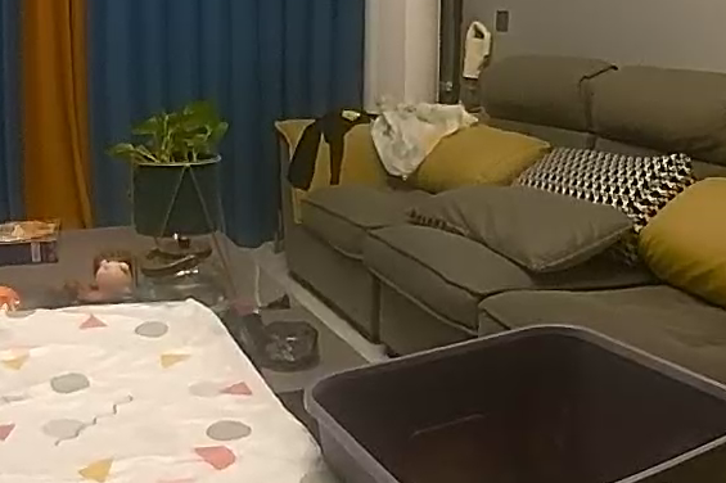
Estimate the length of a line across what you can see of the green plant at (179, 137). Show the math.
True size ≈ 24.2 cm
Edge pixels: (120, 157), (226, 123)
Size in the image = √((226 − 120)² + (157 − 123)²) = 111 px
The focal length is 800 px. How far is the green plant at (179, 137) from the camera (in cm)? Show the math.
Distance from the camera = focal length × true size ÷ size in the image = 800 × 24.2 ÷ 111 = 174.4 cm
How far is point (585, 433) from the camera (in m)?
0.571
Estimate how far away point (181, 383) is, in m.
0.643
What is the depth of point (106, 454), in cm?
52.8
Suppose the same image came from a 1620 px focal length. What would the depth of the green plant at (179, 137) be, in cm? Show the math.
Distance from the camera = focal length × true size ÷ size in the image = 1620 × 24.2 ÷ 111 = 353.2 cm
